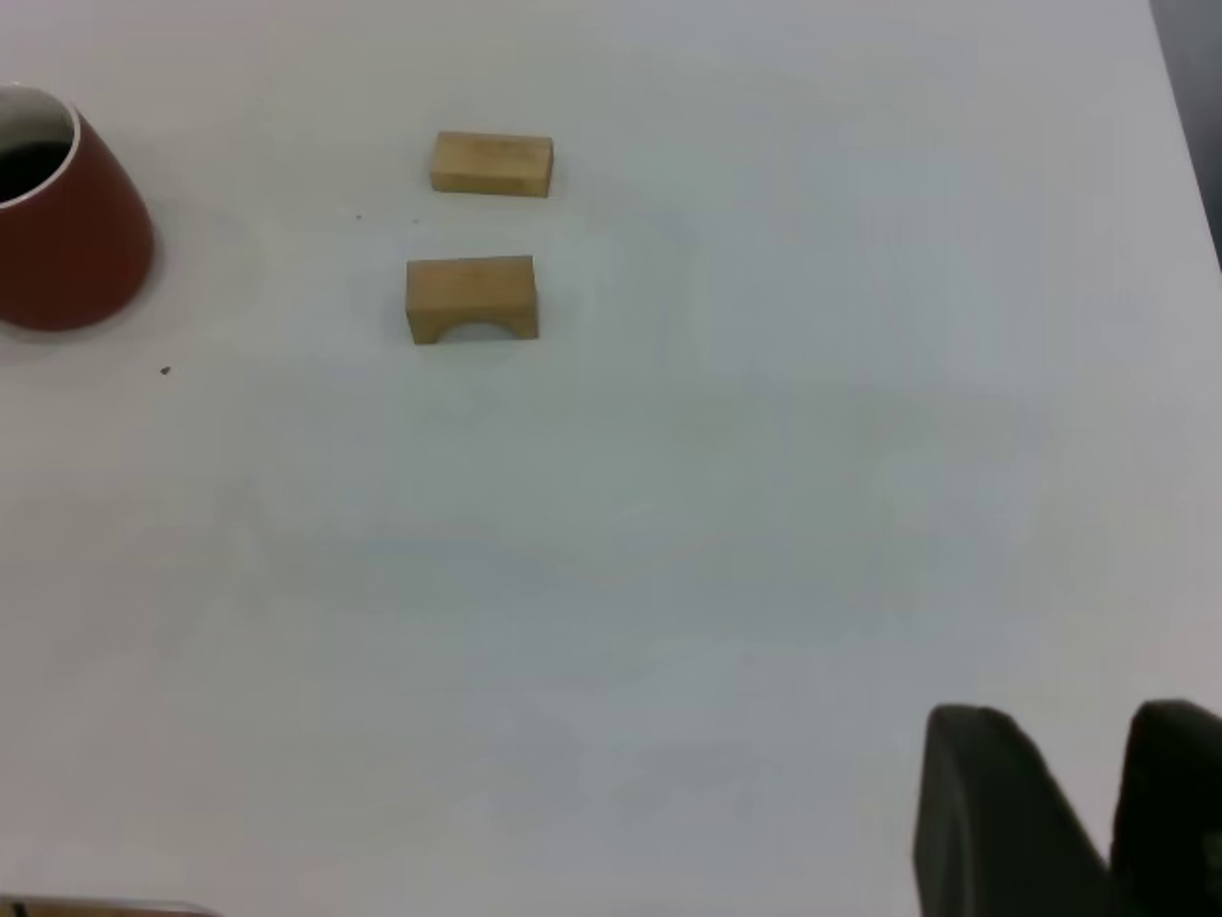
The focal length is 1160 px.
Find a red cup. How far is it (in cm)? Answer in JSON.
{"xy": [67, 237], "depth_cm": 51.8}
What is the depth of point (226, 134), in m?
0.63
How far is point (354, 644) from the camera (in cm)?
49.1
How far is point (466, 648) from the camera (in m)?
0.49
